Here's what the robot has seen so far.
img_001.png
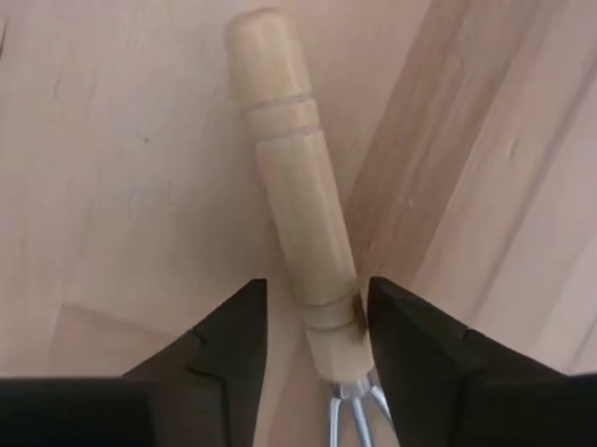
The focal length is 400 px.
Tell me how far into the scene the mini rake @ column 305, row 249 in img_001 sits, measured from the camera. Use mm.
100 millimeters

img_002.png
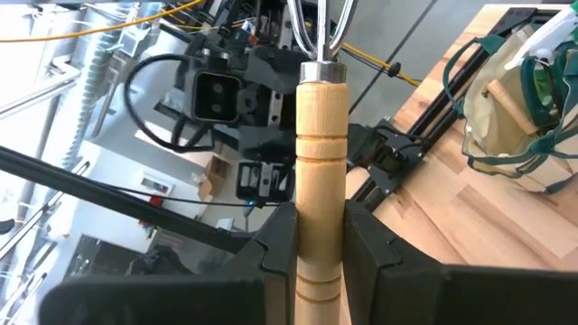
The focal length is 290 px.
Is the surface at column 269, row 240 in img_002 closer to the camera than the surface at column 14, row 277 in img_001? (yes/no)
yes

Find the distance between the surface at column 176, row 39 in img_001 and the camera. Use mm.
102 millimeters

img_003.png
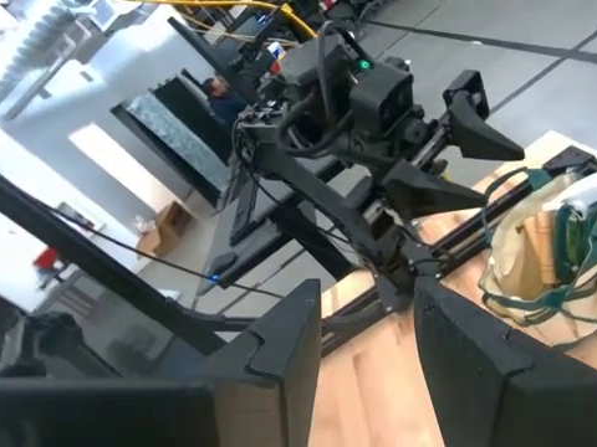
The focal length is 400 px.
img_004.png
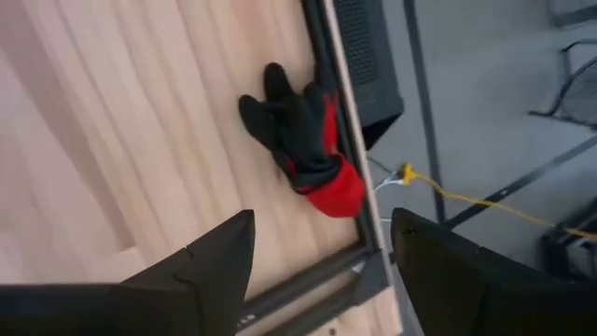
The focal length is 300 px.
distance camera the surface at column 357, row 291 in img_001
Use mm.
106 millimeters

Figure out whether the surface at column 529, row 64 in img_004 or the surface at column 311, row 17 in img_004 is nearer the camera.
the surface at column 311, row 17 in img_004

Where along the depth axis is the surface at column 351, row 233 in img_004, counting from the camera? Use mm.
407 millimeters

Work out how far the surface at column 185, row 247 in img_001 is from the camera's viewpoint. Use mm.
111 millimeters

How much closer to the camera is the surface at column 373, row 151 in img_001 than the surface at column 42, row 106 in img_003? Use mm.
4900 millimeters

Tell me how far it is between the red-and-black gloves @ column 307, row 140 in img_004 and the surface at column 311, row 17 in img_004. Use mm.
147 millimeters

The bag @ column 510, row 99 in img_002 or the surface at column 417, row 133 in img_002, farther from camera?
the surface at column 417, row 133 in img_002

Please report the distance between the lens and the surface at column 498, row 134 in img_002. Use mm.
429 millimeters

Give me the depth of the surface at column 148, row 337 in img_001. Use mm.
114 millimeters

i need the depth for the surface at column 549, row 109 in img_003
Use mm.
2218 millimeters

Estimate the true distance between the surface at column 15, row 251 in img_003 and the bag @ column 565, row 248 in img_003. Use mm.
5180 millimeters

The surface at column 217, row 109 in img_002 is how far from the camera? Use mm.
274 millimeters

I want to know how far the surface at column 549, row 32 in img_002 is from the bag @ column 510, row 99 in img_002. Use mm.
96 millimeters

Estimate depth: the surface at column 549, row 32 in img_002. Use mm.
344 millimeters

